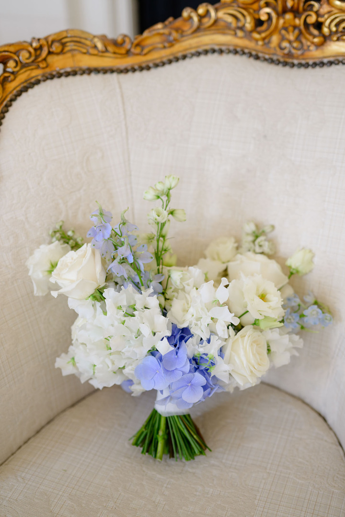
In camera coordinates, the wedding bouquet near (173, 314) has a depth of 63.2 centimeters.
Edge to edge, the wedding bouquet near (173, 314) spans 29.8 centimeters.
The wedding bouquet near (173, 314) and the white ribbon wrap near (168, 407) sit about 12.3 centimeters from each other.
